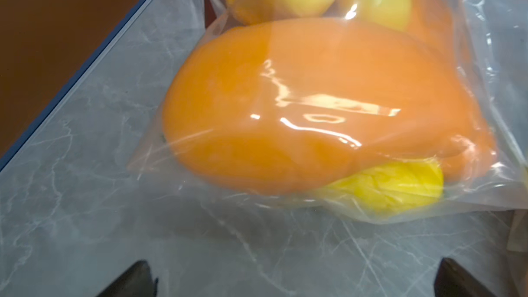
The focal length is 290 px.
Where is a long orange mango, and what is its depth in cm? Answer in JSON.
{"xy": [298, 101], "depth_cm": 11.3}
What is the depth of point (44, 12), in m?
0.26
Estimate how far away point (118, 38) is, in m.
0.29
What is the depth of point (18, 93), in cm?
24.5
